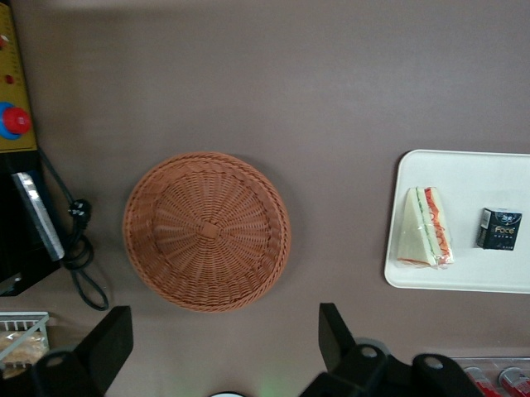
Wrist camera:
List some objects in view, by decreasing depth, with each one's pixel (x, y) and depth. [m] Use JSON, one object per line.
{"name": "white plastic basket", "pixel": [26, 322], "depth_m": 0.650}
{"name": "round wicker basket", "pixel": [209, 231], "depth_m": 0.597}
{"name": "white tray", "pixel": [467, 183], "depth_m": 0.581}
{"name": "small black box", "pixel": [498, 228], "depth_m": 0.572}
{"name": "wrapped sandwich", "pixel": [425, 239], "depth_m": 0.544}

